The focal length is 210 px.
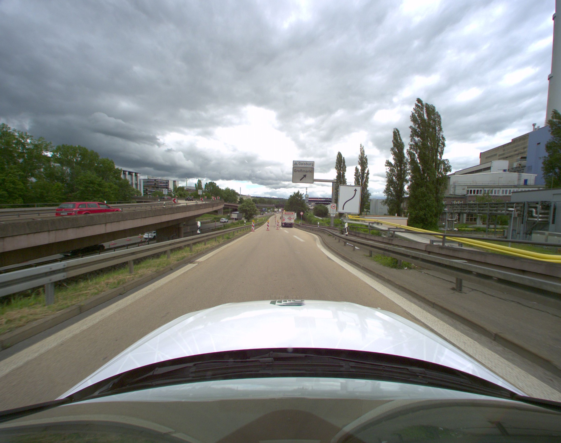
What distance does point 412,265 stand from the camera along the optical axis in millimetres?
6307

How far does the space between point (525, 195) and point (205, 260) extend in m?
59.5

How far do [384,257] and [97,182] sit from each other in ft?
223

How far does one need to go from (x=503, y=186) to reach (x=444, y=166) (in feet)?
130

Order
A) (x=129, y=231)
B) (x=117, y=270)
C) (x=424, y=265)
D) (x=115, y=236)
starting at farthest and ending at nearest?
1. (x=129, y=231)
2. (x=115, y=236)
3. (x=117, y=270)
4. (x=424, y=265)

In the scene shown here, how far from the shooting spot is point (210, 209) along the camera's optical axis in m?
31.2

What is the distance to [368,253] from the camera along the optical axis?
341 inches

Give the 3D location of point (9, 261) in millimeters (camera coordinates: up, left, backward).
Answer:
(-2329, 15750, -12026)

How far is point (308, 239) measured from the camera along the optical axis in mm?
16955

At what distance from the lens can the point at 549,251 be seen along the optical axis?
1188 inches

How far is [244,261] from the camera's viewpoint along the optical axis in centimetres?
792

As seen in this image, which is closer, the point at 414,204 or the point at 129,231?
the point at 129,231

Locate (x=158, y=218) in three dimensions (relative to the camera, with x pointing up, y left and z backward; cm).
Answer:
(17, 1112, -1856)

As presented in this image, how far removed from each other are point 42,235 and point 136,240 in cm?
3145

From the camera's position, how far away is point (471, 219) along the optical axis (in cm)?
7818

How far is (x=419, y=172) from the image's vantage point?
54.0m

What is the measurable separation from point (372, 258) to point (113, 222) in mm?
16008

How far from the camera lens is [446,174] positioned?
56.4m

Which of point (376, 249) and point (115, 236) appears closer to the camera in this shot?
point (376, 249)

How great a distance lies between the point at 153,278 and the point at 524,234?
5399 centimetres

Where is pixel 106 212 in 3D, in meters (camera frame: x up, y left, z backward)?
(0.56, 12.78, -15.06)

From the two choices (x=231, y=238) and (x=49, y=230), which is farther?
(x=231, y=238)

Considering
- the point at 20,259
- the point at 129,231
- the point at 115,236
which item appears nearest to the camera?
the point at 20,259
